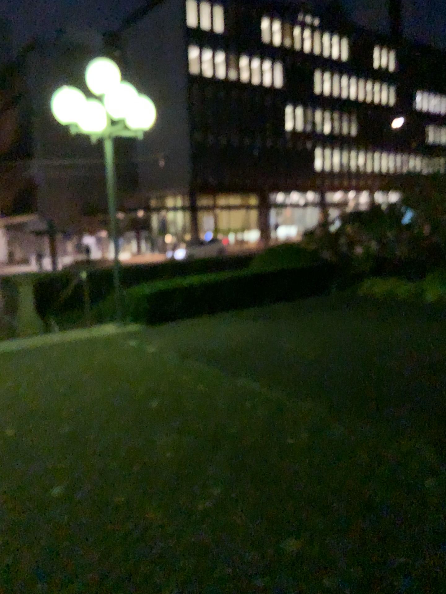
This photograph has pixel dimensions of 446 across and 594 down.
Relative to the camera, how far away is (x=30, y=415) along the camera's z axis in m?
4.39

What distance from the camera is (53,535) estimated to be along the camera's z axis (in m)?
2.63

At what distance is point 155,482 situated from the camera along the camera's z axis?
310cm

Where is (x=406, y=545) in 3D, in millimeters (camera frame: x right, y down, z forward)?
(886, 1225, 2422)

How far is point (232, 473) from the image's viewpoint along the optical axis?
3.18 meters

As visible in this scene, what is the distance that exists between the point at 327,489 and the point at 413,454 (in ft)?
2.29

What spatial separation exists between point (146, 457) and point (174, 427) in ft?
1.79

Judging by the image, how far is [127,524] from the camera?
2695mm

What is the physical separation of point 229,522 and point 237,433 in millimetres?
1154

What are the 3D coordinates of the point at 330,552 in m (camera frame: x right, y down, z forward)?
(0.51, 1.24, 2.38)

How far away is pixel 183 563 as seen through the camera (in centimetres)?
236

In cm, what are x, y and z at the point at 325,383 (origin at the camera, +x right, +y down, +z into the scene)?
(100, 90, 490)

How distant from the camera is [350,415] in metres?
4.07

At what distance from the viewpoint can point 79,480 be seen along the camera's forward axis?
10.5 feet

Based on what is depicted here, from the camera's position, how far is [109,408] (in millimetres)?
4488
